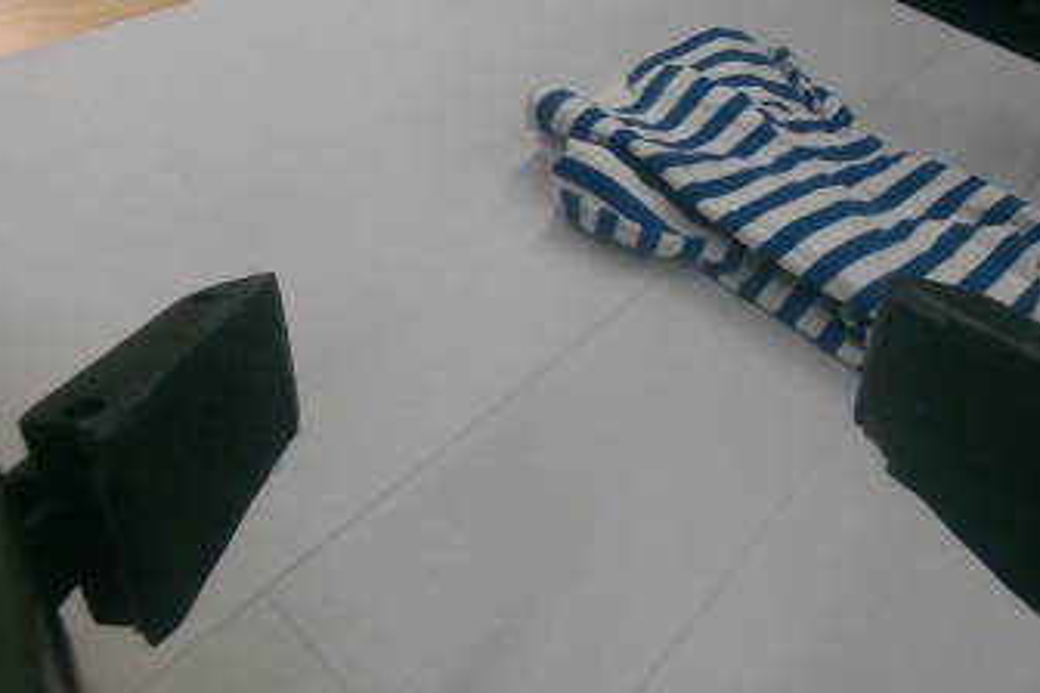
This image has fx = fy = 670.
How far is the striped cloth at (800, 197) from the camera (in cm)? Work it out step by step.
Physical span: about 21.6 cm
Edges: (601, 95), (1025, 312)
Apparent span = sqrt((1025 - 601)^2 + (312 - 95)^2) = 476 px
Distance = focal length * physical span / apparent span = 670 * 21.6 / 476 = 30.4 cm
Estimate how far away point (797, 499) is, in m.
0.225
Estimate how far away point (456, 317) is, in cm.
25.2
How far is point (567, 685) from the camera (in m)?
0.181
